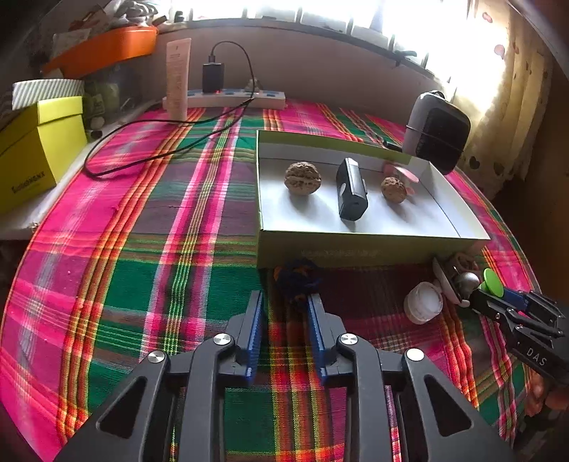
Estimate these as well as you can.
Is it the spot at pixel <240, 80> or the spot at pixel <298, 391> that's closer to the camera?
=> Of the spot at pixel <240, 80> and the spot at pixel <298, 391>, the shallower in depth is the spot at pixel <298, 391>.
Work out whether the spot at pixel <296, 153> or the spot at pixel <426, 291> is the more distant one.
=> Ranking the spot at pixel <296, 153> and the spot at pixel <426, 291> by depth, the farther comes out as the spot at pixel <296, 153>.
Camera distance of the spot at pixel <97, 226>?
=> The distance from the camera to the spot at pixel <97, 226> is 143 mm.
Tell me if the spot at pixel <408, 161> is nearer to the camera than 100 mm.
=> No.
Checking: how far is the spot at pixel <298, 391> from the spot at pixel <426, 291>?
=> The direct distance between the spot at pixel <298, 391> and the spot at pixel <426, 291> works out to 108 mm.
